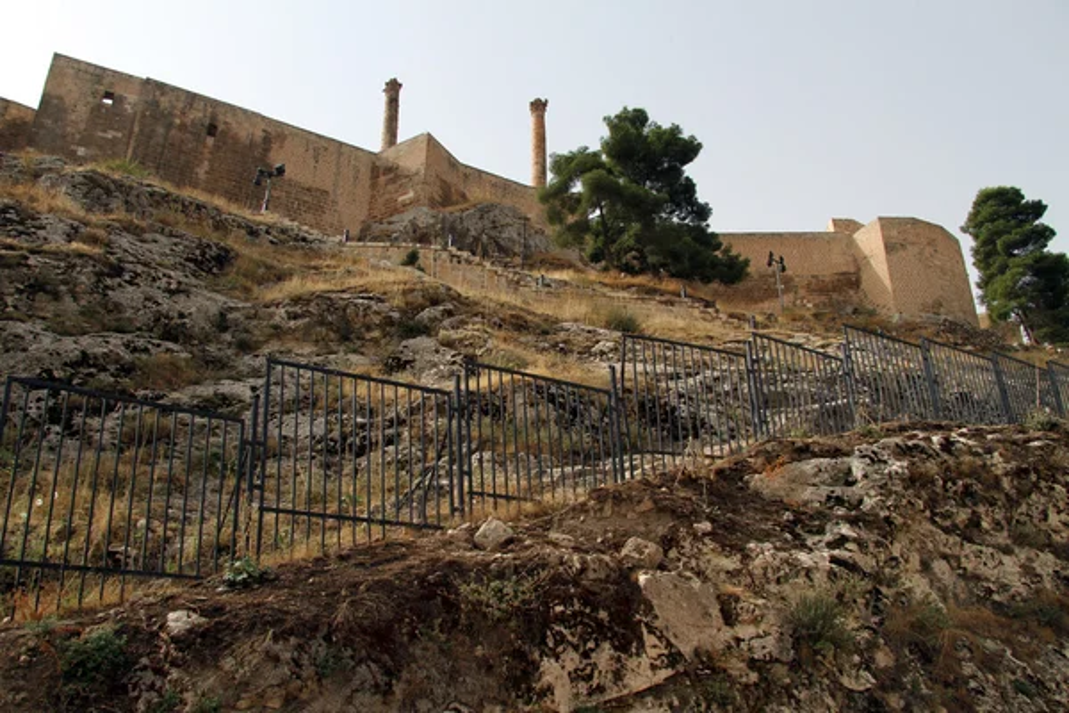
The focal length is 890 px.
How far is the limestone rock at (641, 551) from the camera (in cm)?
537.9
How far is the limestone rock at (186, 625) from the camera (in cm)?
424.2
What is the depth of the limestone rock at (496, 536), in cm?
555.1
